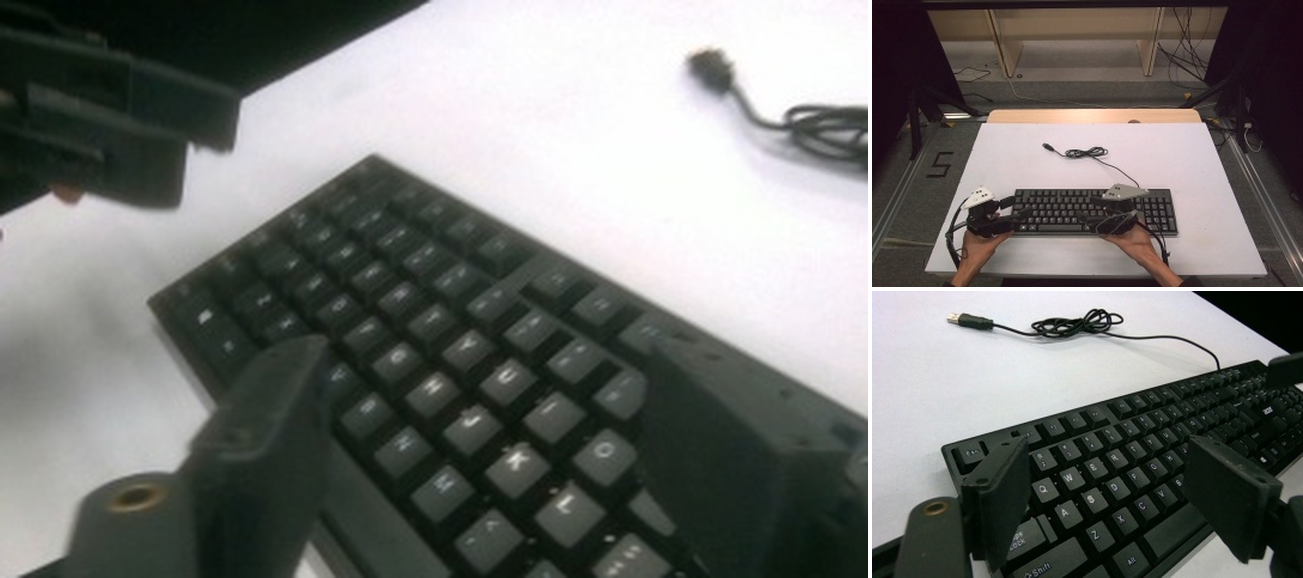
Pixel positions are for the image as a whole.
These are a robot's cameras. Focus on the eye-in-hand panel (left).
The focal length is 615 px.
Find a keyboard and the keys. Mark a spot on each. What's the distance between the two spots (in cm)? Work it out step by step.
Keyboard: pixel (455, 325), depth ≈ 20.6 cm
Keys: pixel (483, 410), depth ≈ 18.1 cm
Difference in the image plane ≈ 2.6 cm
Depth difference = 20.6 - 18.1 = 2.5 cm
Straight-line distance = √(difference in the image plane² + depth difference²) = √(2.6² + 2.5²) = 3.6 cm
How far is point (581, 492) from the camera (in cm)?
15.7
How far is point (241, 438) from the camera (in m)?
0.072
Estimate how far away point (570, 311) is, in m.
0.199
